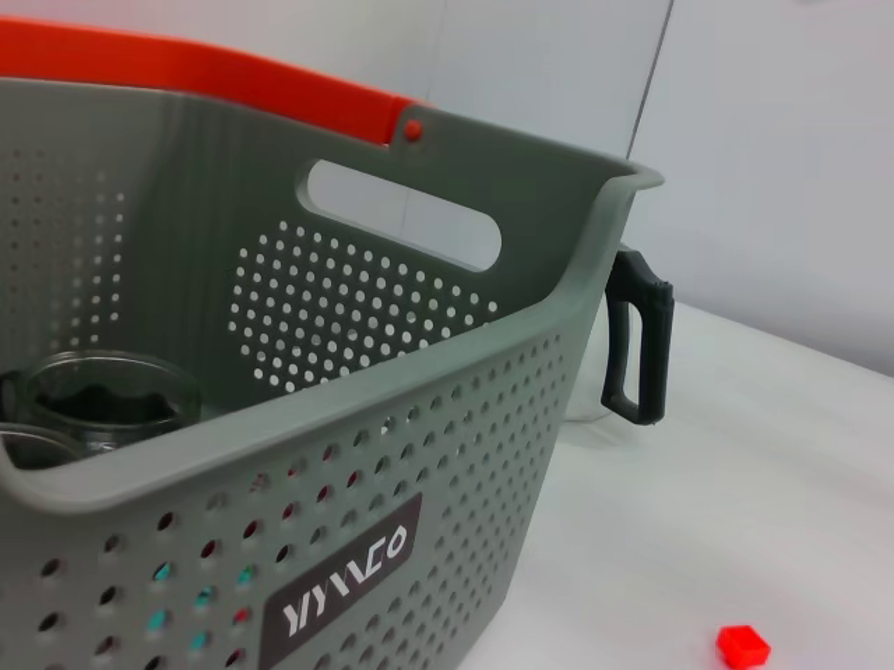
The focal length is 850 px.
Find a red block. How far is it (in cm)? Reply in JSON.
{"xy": [743, 645], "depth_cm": 35.7}
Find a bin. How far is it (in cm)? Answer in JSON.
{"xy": [461, 419], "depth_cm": 23.0}
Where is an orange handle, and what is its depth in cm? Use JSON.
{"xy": [210, 77], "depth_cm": 41.5}
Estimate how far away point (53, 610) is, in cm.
13.2
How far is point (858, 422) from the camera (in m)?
0.679
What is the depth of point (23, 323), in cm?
38.7
